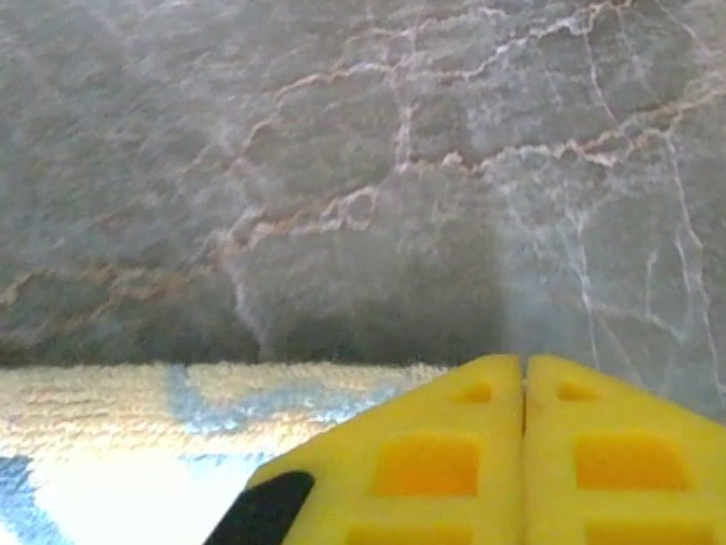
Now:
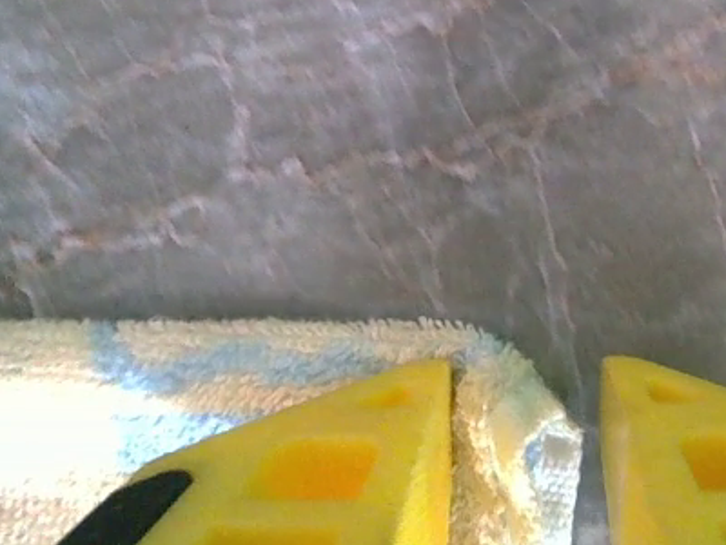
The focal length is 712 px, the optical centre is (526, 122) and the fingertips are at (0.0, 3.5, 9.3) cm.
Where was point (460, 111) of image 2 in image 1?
[602, 106]
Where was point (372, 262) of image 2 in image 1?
[525, 242]
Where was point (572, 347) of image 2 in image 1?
[706, 316]
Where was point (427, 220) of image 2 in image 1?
[574, 204]
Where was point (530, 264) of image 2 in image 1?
[668, 242]
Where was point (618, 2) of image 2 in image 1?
out of view
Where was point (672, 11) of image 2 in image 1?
out of view
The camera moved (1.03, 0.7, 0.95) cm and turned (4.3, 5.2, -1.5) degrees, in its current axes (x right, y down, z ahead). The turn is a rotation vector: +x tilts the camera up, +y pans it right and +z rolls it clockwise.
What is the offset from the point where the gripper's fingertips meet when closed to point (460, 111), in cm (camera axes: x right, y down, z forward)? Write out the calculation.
Match in image 1: (602, 106)
Lens distortion: small
Corrected for the turn = (602, 106) rotated by (-4.3, -5.2, 1.5) degrees = (537, 161)
Parallax in x = 537 - 460 = 77 px
Pixels from centre = 537 - 526 = 11 px
Depth = (focal length × move right - pixels from centre × move ahead) / parallax = (712 × 1.03 - 11 × 0.95) / 77 = (733.36 - 10.45) / 77 = 722.91 / 77 = 9.4 cm
Right of the camera = (x - centre x) × depth / focal length = (460 - 526) × 9.4 / 712 = -0.9 cm
Down from the camera = (y - centre y) × depth / focal length = (111 - 122) × 9.4 / 712 = -0.1 cm
From the fingertips = (right, down, depth) - fingertips = (-0.9, -0.1, 9.4) - (0.0, 3.5, 9.3) = (-0.9, -3.6, 0.1) cm
Between the fingers? no
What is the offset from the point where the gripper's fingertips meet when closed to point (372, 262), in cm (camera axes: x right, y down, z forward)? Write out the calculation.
Match in image 1: (525, 242)
Lens distortion: small
Corrected for the turn = (525, 242) rotated by (-4.3, -5.2, 1.5) degrees = (456, 298)
Parallax in x = 456 - 372 = 84 px
Pixels from centre = 456 - 526 = -70 px
Depth = (focal length × move right - pixels from centre × move ahead) / parallax = (712 × 1.03 - (-70) × 0.95) / 84 = (733.36 - (-66.5)) / 84 = 799.86 / 84 = 9.5 cm
Right of the camera = (x - centre x) × depth / focal length = (372 - 526) × 9.5 / 712 = -2.1 cm
Down from the camera = (y - centre y) × depth / focal length = (262 - 122) × 9.5 / 712 = 1.9 cm
From the fingertips = (right, down, depth) - fingertips = (-2.1, 1.9, 9.5) - (0.0, 3.5, 9.3) = (-2.1, -1.6, 0.2) cm
Between the fingers? maybe
